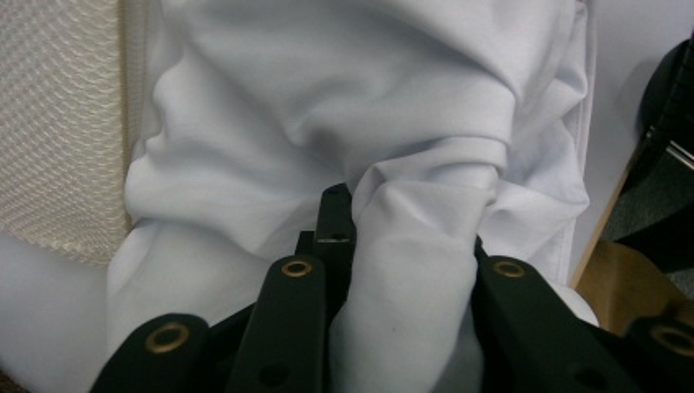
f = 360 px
What depth would a depth sensor at the camera report for the surface at (460, 359)? -> roughly 0.066 m
Determine whether the surface at (611, 113) is located at a distance greater than 0.1 m from the camera. Reply YES or NO. -> YES
Let me know the depth of the surface at (382, 292). -> roughly 0.069 m
Estimate the camera's range to the surface at (267, 225). -> roughly 0.120 m
what depth is the surface at (283, 82) at -> roughly 0.099 m
